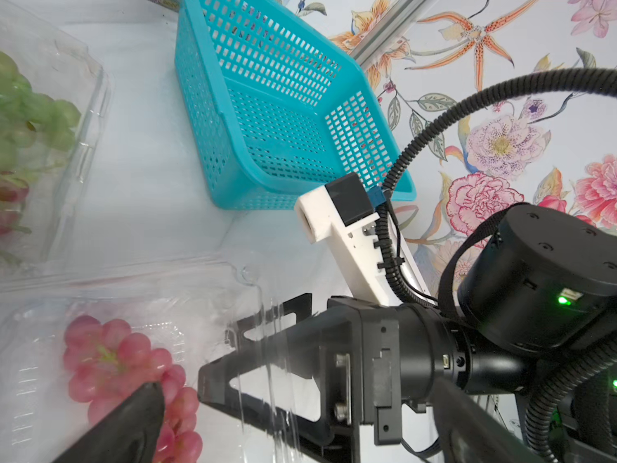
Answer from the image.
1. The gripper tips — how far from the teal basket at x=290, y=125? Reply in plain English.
Measured at the fingertips, my distance to the teal basket at x=290, y=125 is 431 millimeters.
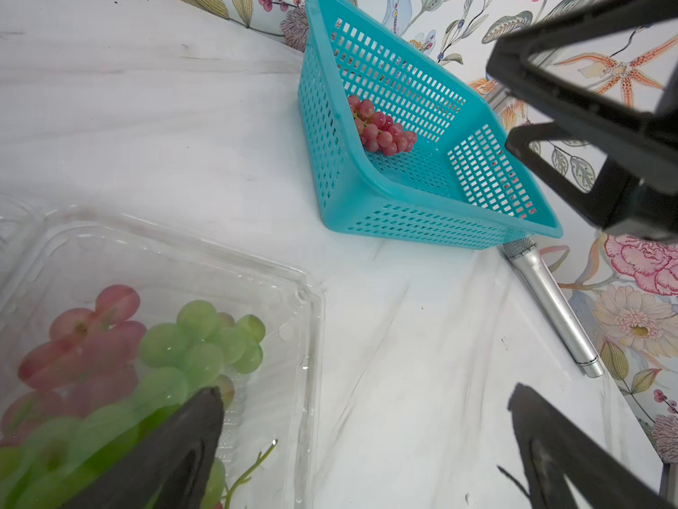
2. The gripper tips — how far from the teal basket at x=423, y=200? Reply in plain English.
Measured at the fingertips, my distance to the teal basket at x=423, y=200 is 151 millimeters.
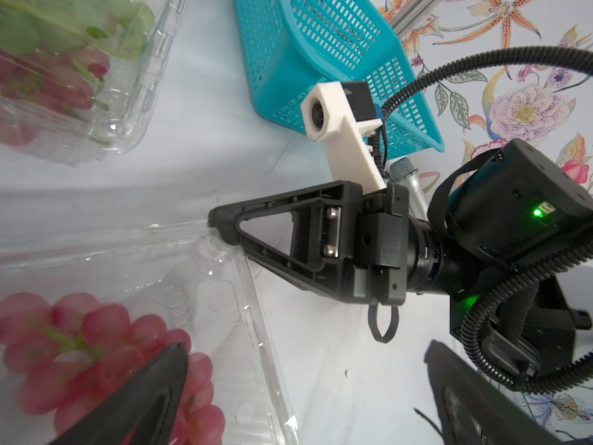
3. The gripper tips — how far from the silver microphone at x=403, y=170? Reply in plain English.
Measured at the fingertips, my distance to the silver microphone at x=403, y=170 is 423 millimeters.
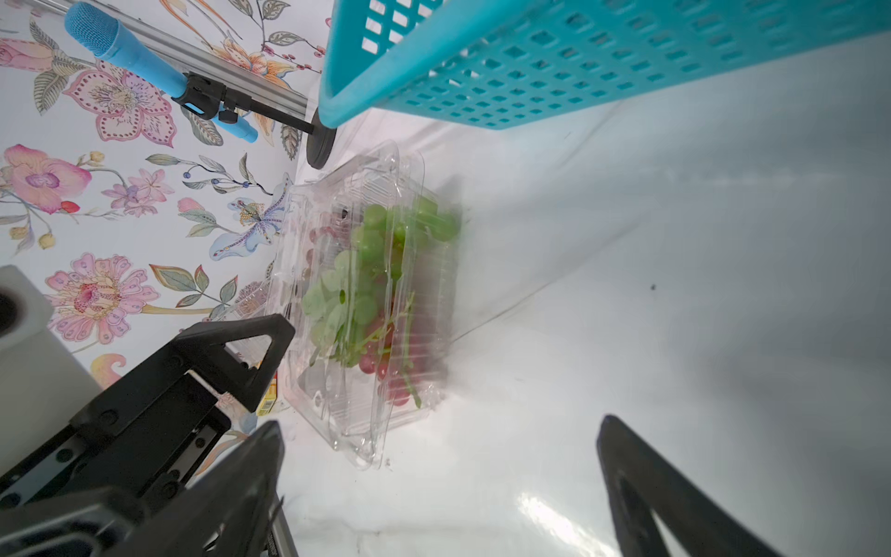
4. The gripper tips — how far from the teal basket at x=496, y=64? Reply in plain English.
Measured at the fingertips, my distance to the teal basket at x=496, y=64 is 125 millimeters.
